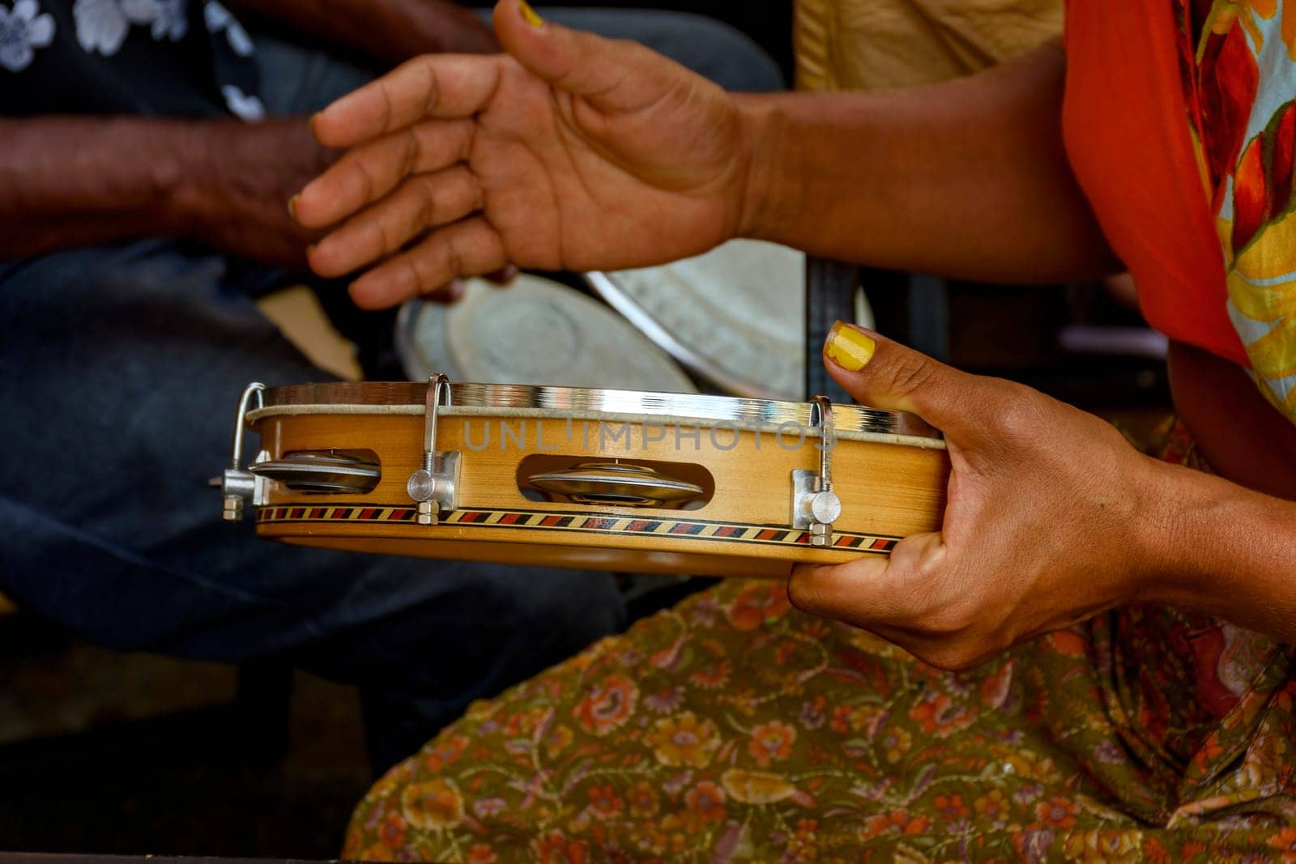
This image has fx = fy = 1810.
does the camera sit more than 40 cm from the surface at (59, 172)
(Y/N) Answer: Y
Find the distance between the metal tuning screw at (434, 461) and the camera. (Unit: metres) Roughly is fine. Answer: roughly 0.63 m
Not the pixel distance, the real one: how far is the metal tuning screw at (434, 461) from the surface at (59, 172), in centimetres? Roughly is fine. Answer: roughly 42 cm
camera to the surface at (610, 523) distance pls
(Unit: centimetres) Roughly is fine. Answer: roughly 62 cm
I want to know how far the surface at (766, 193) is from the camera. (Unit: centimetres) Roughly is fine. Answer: roughly 93 cm
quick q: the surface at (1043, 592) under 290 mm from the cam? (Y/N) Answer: N
